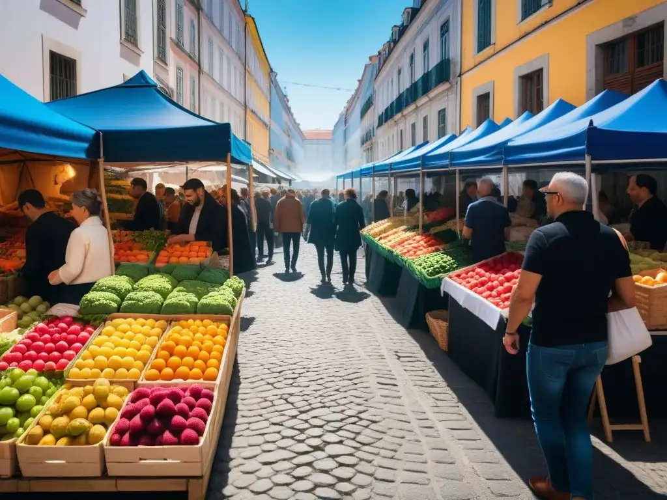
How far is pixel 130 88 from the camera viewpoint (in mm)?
8570

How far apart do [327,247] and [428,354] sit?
246 inches

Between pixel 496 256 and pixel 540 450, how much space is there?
3.32 meters

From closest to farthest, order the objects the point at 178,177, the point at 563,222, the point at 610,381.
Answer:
1. the point at 563,222
2. the point at 610,381
3. the point at 178,177

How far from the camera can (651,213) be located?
6844 mm

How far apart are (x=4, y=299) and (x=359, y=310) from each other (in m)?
5.40

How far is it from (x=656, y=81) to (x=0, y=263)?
7.72 meters

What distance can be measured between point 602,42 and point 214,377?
9792 millimetres

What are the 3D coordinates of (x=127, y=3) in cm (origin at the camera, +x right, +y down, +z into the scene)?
(-537, -645, 1612)

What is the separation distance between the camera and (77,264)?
5809 mm

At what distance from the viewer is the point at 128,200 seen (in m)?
11.3

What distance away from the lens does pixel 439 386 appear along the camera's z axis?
247 inches

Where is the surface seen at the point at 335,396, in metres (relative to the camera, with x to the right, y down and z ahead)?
(0.02, 1.40, 5.90)

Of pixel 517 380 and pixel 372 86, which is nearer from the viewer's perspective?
pixel 517 380

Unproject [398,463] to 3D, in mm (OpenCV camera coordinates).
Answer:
(467, 1542, 4445)

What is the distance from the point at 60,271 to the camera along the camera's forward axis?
230 inches

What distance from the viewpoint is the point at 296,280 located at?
13555 millimetres

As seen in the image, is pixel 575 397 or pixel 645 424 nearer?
pixel 575 397

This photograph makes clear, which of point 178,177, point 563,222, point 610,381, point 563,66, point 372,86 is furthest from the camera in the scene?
point 372,86

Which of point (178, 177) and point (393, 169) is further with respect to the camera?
point (178, 177)

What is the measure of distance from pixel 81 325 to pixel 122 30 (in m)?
11.9

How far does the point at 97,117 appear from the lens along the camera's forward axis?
7336 millimetres

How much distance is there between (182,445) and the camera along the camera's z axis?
3.80 meters
